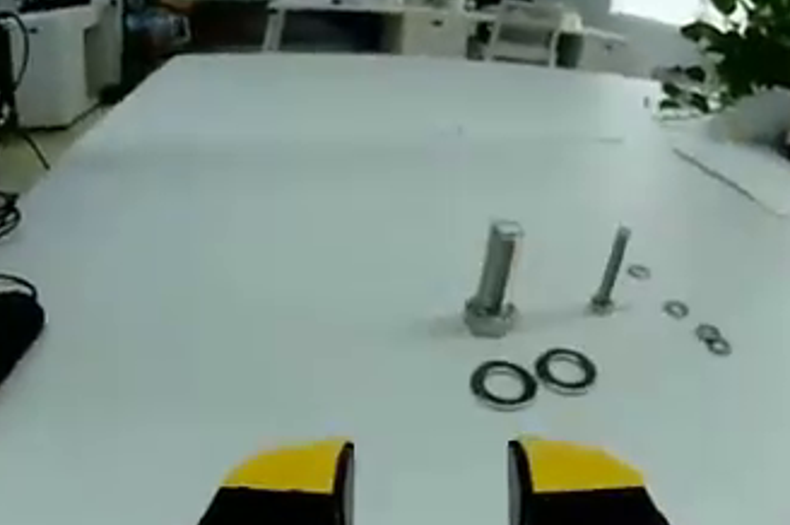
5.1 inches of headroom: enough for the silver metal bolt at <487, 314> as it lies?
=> Yes.
